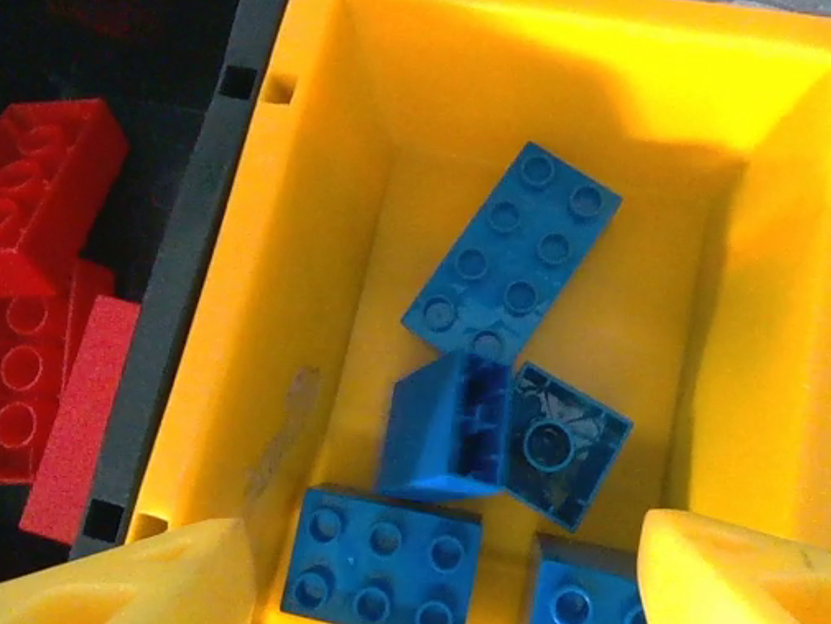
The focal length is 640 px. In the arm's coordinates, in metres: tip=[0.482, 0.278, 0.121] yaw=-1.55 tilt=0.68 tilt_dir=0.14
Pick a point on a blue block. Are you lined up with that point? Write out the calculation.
Blue block: at (450, 409)
Where the gripper would land if lowered vertically: (477, 503)
Error right in the image ≈ -0.005 m
Error up in the image ≈ 0.023 m
Image right, in the arm's axes = (cos(yaw), sin(yaw)) = (cos(-1.55), sin(-1.55)) = (0.021, -1.000)
Image up, in the arm's axes = (-sin(yaw), cos(yaw)) = (1.000, 0.021)
Move = error right * image right + error up * image up = -0.005 * (0.021, -1.000) + 0.023 * (1.000, 0.021) = (0.023, 0.005) m
Target = tip + move = (0.482, 0.278) + (0.023, 0.005) = (0.505, 0.283) m
Length of the move = sqrt(0.023^2 + 0.005^2) = 0.024 m
Lined up (within 0.02 m)? 0.024 >= 0.02, so no
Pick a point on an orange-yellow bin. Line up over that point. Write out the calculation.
Orange-yellow bin: at (710, 316)
Where the gripper would land if lowered vertically: (477, 503)
Error right in the image ≈ 0.063 m
Error up in the image ≈ 0.047 m
Image right, in the arm's axes = (cos(yaw), sin(yaw)) = (cos(-1.55), sin(-1.55)) = (0.021, -1.000)
Image up, in the arm's axes = (-sin(yaw), cos(yaw)) = (1.000, 0.021)
Move = error right * image right + error up * image up = 0.063 * (0.021, -1.000) + 0.047 * (1.000, 0.021) = (0.048, -0.062) m
Target = tip + move = (0.482, 0.278) + (0.048, -0.062) = (0.530, 0.216) m
Length of the move = sqrt(0.048^2 + (-0.062)^2) = 0.078 m
Already lined up (within 0.02 m)? 0.078 >= 0.02, so no
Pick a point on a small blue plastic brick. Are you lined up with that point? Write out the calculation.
Small blue plastic brick: at (524, 244)
Where the gripper would land if lowered vertically: (477, 503)
Error right in the image ≈ 0.015 m
Error up in the image ≈ 0.069 m
Image right, in the arm's axes = (cos(yaw), sin(yaw)) = (cos(-1.55), sin(-1.55)) = (0.021, -1.000)
Image up, in the arm's axes = (-sin(yaw), cos(yaw)) = (1.000, 0.021)
Move = error right * image right + error up * image up = 0.015 * (0.021, -1.000) + 0.069 * (1.000, 0.021) = (0.069, -0.014) m
Target = tip + move = (0.482, 0.278) + (0.069, -0.014) = (0.551, 0.264) m
Length of the move = sqrt(0.069^2 + (-0.014)^2) = 0.070 m
Lined up (within 0.02 m)? 0.070 >= 0.02, so no
